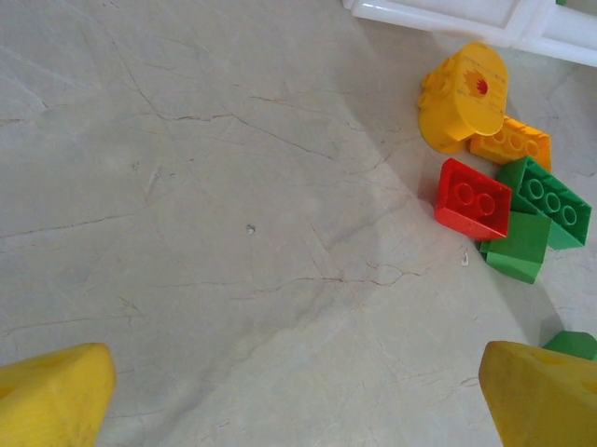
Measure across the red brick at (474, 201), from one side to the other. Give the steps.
Physical size ≈ 3.6 cm
Opposite edges: (460, 232), (486, 176)
Size in the image = sqrt((486 - 460)^2 + (232 - 176)^2) = 62 px
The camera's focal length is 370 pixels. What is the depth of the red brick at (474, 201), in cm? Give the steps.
Depth = focal length * physical size / size in the image = 370 * 3.6 / 62 = 21.5 cm
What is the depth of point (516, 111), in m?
0.27
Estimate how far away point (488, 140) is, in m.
0.24
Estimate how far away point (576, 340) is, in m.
0.23
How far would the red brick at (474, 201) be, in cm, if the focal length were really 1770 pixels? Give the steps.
Depth = focal length * physical size / size in the image = 1770 * 3.6 / 62 = 102.8 cm
